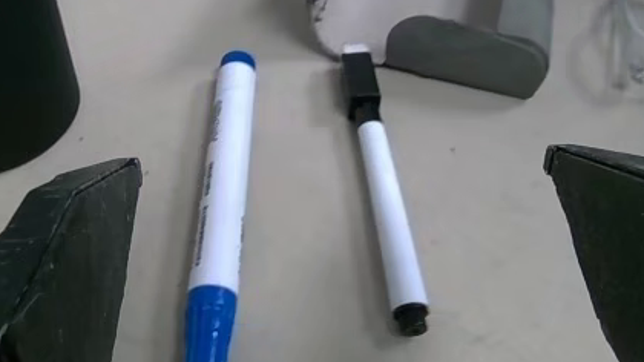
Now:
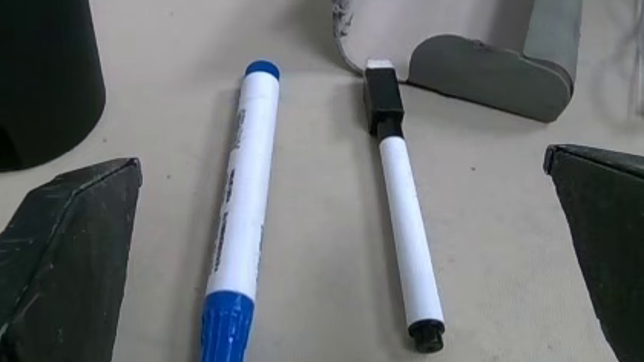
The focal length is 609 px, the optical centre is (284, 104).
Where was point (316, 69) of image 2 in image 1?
[292, 56]
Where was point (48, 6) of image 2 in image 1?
[12, 6]
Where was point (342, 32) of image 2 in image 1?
[317, 18]
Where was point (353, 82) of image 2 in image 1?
[330, 67]
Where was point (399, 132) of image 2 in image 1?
[377, 116]
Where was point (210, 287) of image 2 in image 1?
[192, 282]
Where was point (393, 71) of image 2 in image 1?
[369, 55]
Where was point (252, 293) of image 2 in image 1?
[235, 286]
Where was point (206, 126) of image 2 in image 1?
[183, 119]
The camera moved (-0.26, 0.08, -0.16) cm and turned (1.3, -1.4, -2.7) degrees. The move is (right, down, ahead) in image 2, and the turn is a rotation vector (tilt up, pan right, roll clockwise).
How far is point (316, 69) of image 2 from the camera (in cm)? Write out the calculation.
Same point in image 1: (292, 56)
Lens distortion: small
Corrected for the turn = (292, 56) rotated by (-1.3, 1.4, 2.7) degrees = (309, 71)
Parallax in x = 309 - 316 = -7 px, too small to triangulate
Depth by eye ≈ 21.3 cm
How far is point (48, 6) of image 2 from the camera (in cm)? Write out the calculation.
Same point in image 1: (12, 6)
Lens distortion: small
Corrected for the turn = (12, 6) rotated by (-1.3, 1.4, 2.7) degrees = (35, 9)
Parallax in x = 35 - 48 = -13 px
Pixels from centre = 35 - 284 = -249 px
Depth = (focal length × move right - pixels from centre × move ahead) / parallax = (609 × (-0.26) - (-249) × (-0.16)) / (-13) = (-158.34 - 39.84) / (-13) = -198.18 / (-13) = 15.2 cm
